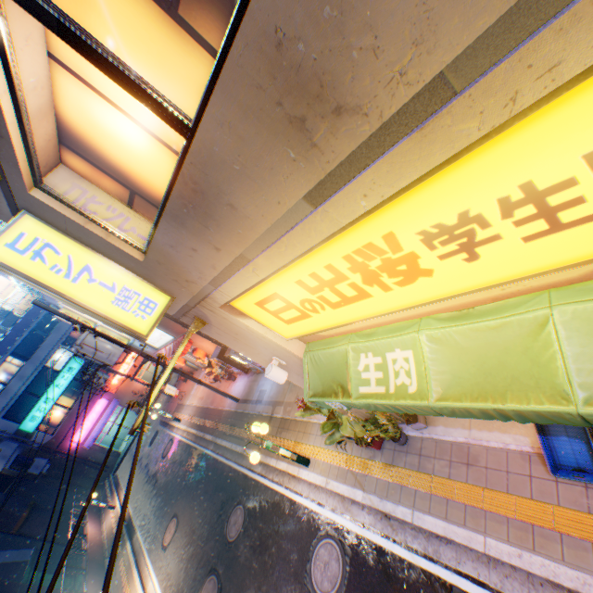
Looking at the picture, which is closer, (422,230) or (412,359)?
(422,230)

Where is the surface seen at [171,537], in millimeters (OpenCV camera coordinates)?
(-5779, 11193, 13750)

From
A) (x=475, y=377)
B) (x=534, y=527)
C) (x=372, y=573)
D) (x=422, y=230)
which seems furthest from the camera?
(x=372, y=573)

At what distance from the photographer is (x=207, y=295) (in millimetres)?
4855

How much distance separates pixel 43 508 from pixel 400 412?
36906 millimetres

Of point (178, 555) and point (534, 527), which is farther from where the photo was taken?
point (178, 555)

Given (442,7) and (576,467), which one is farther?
(576,467)

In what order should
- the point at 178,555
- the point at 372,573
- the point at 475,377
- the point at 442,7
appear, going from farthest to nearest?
the point at 178,555 → the point at 372,573 → the point at 475,377 → the point at 442,7

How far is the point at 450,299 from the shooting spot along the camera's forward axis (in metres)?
3.11

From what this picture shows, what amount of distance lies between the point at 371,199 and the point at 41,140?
4.06 meters

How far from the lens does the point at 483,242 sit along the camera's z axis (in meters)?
2.39

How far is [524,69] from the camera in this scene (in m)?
1.39

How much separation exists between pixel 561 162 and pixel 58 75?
4482 mm

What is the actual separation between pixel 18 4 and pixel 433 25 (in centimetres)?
279

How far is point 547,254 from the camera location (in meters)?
2.29

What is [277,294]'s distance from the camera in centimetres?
428

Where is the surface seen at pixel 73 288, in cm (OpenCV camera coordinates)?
(-348, -12, 463)

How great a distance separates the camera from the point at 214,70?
1994 mm

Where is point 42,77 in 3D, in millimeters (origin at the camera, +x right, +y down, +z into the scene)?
(-2583, -2226, 3012)

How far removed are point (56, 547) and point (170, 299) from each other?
214 ft

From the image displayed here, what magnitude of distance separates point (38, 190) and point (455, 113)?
511 centimetres

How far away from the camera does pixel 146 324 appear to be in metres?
5.07

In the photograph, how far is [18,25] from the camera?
8.08 feet
